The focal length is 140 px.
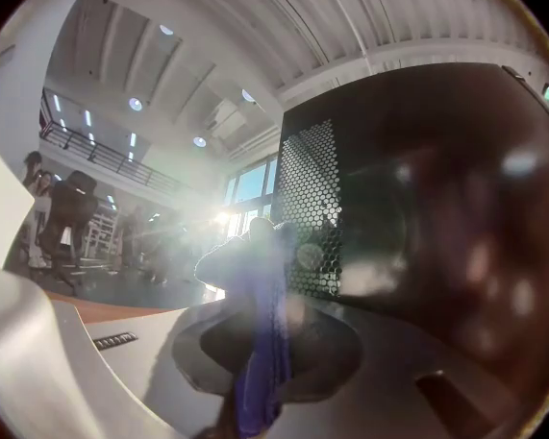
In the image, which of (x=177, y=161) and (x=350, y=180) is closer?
(x=350, y=180)

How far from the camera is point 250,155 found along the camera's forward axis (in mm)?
5340

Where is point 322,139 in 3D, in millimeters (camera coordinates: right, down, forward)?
(49, -81, 133)

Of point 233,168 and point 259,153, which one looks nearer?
point 259,153

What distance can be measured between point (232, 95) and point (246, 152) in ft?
6.821

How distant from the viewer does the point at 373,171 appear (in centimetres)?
9.3

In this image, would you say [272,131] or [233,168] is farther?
[233,168]

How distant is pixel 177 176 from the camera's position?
17.646 feet

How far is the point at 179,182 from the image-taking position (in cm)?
543.7

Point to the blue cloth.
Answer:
[261,330]

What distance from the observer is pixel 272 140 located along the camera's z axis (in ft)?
14.827

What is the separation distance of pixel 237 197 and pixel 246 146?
198.8 centimetres

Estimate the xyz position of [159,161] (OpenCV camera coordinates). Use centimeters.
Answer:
(-470.2, -239.0, 476.7)

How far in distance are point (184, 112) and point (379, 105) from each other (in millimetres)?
7261

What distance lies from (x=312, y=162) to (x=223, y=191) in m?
6.994

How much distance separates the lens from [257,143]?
15.748 feet

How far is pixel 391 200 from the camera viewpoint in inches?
3.19

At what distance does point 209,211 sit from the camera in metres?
6.235
